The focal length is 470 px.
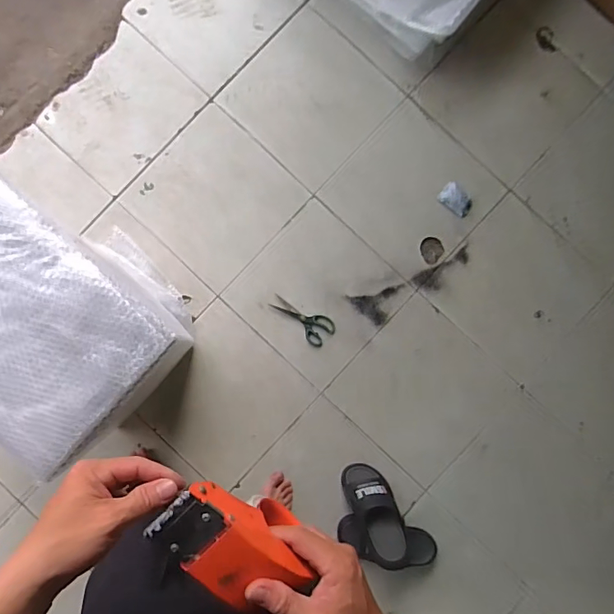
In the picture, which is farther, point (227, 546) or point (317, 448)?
point (317, 448)

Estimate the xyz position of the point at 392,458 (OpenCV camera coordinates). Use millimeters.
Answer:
(229, 439, 1338)

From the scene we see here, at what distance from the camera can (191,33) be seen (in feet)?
4.65

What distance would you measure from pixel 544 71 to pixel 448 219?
509mm

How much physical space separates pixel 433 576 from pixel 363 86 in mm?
1403

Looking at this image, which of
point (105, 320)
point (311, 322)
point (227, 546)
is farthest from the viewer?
point (311, 322)

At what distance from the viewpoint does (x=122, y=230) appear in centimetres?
128.4

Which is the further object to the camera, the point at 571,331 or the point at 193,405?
the point at 571,331

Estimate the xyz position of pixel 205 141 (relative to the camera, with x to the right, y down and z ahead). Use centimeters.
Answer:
(-30.5, -46.2, 138.0)

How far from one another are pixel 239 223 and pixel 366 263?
1.246ft

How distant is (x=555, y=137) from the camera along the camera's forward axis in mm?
1566

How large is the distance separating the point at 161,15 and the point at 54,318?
44.12 inches

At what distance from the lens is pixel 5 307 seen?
655mm

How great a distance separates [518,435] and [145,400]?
109.5 centimetres

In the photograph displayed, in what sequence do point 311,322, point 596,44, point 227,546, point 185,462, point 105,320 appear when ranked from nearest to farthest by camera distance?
point 227,546 < point 105,320 < point 185,462 < point 311,322 < point 596,44

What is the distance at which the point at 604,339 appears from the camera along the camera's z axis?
1.51 metres

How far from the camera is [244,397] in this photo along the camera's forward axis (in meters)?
1.29

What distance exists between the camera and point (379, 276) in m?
1.40

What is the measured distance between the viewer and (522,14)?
1620 mm

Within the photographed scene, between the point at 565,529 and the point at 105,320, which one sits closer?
the point at 105,320

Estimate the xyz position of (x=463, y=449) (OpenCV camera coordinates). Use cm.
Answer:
(41.3, 40.2, 133.4)

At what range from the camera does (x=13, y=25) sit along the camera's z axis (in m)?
1.40

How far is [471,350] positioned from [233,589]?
1174 millimetres
